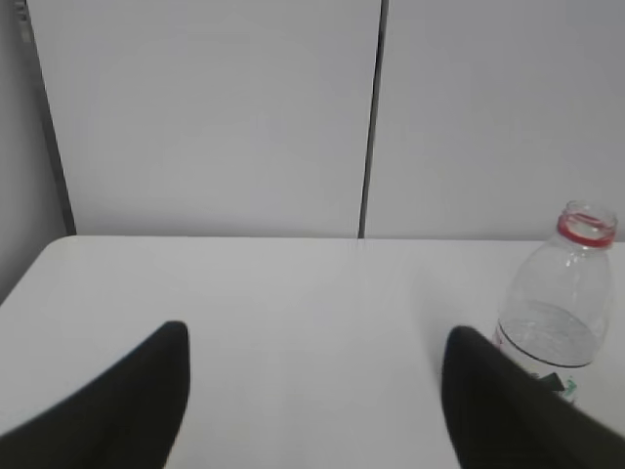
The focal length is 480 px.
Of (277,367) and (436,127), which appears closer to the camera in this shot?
(277,367)

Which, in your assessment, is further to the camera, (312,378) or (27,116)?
(27,116)

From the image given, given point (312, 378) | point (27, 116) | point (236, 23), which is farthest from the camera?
point (27, 116)

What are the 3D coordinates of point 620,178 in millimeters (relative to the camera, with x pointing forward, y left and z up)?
(652, -414, 54)

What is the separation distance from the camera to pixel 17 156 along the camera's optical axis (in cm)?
58.2

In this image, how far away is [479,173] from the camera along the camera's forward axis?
0.63 m

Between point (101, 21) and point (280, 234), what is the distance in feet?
1.07

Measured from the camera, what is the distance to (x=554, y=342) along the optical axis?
0.989 ft

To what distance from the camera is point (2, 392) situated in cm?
41.4

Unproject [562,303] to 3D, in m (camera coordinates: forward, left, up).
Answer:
(0.296, -0.153, -0.052)

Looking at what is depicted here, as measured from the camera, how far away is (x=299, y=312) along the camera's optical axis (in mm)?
521

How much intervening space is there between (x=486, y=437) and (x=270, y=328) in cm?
41.9

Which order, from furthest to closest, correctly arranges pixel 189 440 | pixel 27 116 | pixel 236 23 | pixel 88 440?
pixel 27 116, pixel 236 23, pixel 189 440, pixel 88 440

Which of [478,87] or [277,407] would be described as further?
[478,87]

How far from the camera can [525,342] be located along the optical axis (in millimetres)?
309

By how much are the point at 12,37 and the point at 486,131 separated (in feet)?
1.86

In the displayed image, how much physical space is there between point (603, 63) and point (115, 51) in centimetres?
55.6

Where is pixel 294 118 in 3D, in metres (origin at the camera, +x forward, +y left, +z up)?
(0.575, 0.022, 0.119)

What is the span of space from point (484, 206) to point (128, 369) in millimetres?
628

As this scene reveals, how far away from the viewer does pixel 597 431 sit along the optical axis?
0.07m

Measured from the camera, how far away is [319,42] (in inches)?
20.94

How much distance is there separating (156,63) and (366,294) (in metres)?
0.35

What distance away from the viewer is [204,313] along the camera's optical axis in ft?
1.69
